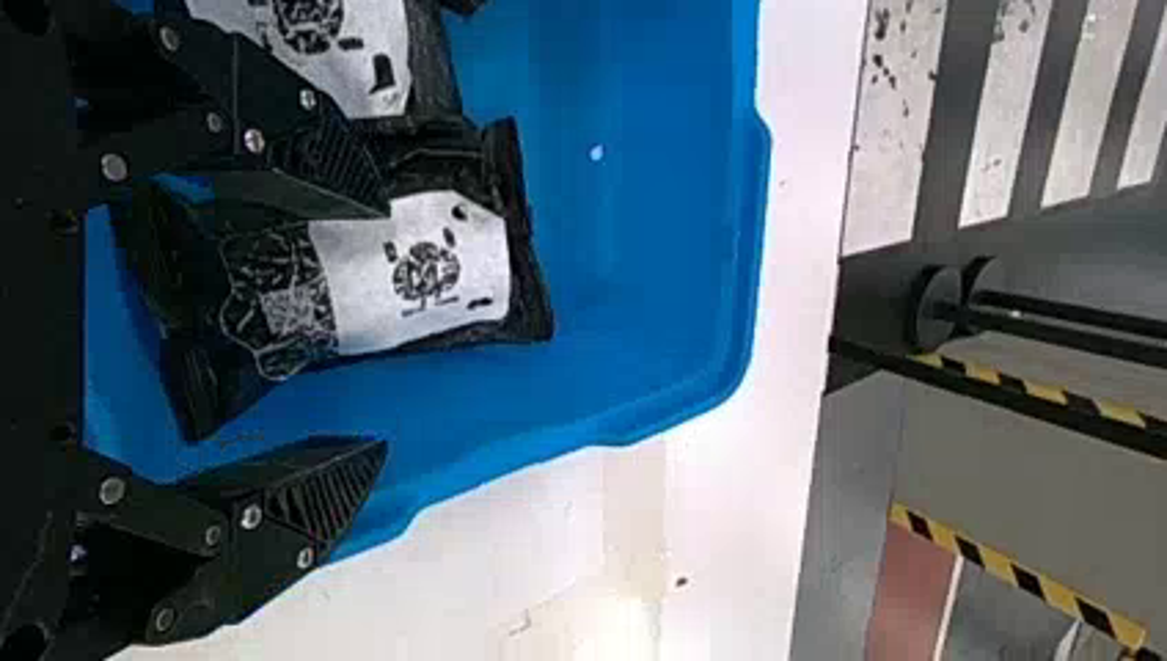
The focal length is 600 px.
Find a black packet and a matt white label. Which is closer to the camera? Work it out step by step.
Black packet: pixel (232, 260), depth ~ 17.5 cm
Matt white label: pixel (414, 265), depth ~ 20.2 cm
Comparison: 17.5 < 20.2
Closer: black packet
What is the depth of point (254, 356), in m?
0.18
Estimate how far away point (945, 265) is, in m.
2.17
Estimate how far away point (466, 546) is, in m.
0.30
